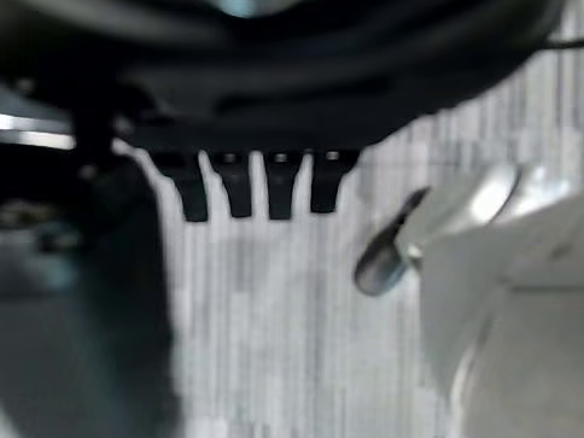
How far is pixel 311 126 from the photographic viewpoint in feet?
0.229

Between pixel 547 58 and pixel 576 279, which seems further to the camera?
pixel 547 58

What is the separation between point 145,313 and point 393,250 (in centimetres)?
53.0

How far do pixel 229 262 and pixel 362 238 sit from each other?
0.223 metres

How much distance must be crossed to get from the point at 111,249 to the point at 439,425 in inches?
26.48

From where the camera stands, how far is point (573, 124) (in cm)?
58.4

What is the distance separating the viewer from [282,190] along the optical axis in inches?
4.97

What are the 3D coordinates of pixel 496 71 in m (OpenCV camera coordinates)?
(0.034, -0.024, 0.064)

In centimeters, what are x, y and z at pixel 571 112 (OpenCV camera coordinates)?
(41.8, -15.9, 58.5)

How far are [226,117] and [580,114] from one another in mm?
695

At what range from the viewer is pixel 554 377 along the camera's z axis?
109mm

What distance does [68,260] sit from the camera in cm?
5.9

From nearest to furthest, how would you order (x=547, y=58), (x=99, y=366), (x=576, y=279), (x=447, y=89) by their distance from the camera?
(x=447, y=89), (x=99, y=366), (x=576, y=279), (x=547, y=58)

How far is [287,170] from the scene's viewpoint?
0.116m

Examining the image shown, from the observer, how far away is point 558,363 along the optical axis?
110 mm

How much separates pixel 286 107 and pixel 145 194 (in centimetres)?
3.1

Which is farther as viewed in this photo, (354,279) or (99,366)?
(354,279)

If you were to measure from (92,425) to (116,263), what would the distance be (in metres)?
0.062

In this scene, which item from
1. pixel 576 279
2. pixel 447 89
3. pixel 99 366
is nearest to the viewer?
pixel 447 89

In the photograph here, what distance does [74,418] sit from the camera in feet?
0.308

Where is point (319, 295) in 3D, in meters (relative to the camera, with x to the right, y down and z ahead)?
(0.044, 0.126, 0.599)

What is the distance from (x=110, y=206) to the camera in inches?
2.40
